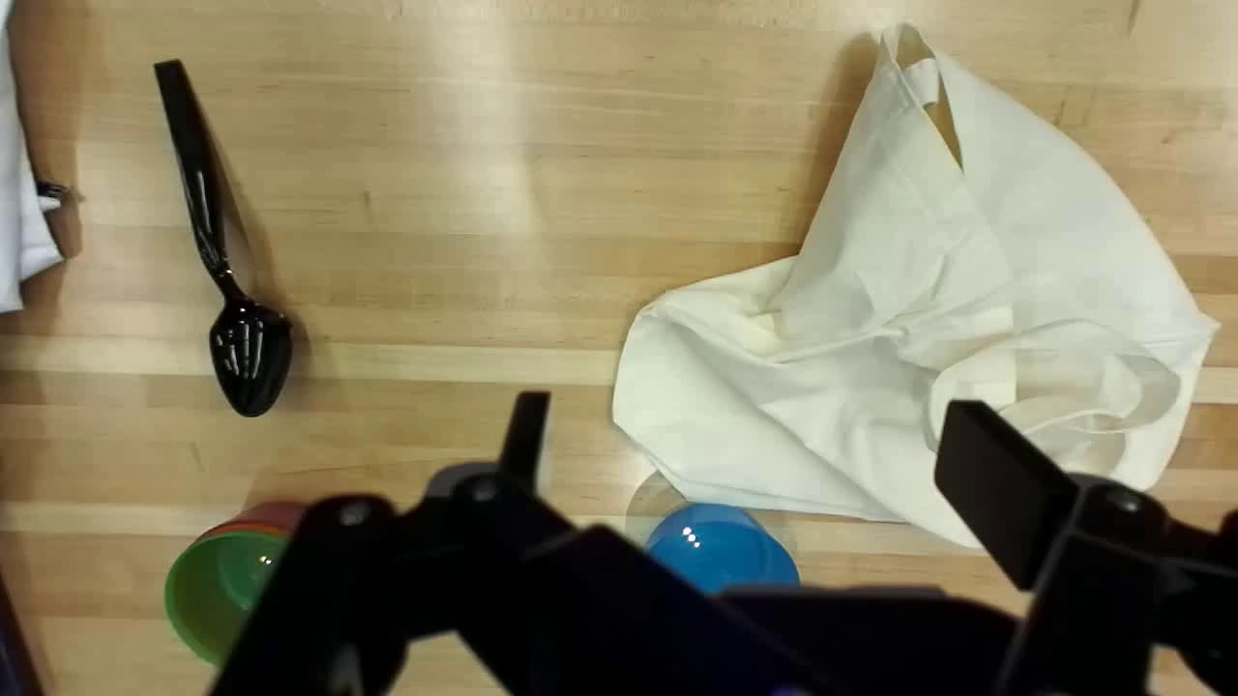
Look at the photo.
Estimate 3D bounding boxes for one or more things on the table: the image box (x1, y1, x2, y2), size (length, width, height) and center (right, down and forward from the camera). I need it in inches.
black plastic spoon: [154, 61, 292, 417], [8.6, 2.0, 1.5], [-9.8, -2.6, 17.9] in

